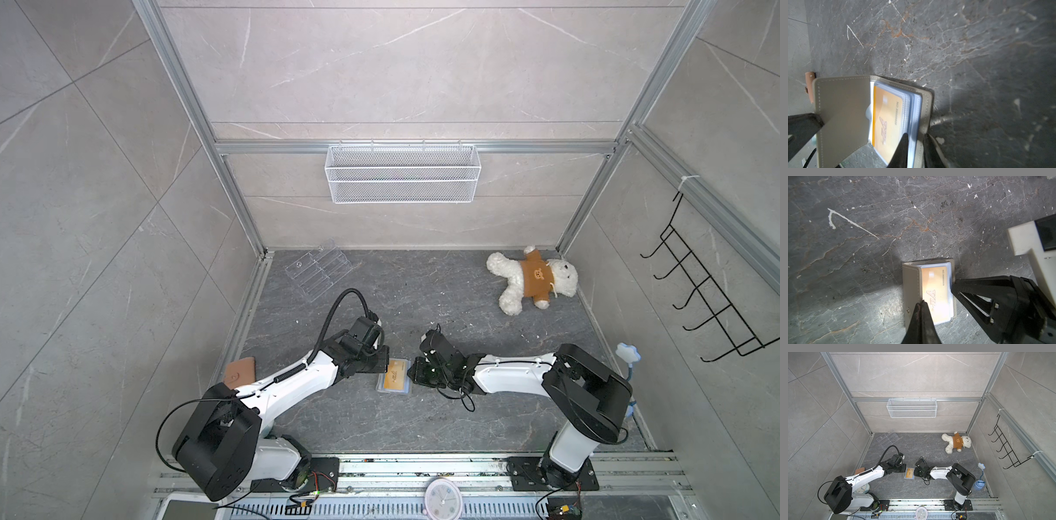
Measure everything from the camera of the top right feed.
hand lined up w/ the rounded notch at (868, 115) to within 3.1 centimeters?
no
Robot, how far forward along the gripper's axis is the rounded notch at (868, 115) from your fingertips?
Around 45 millimeters forward.
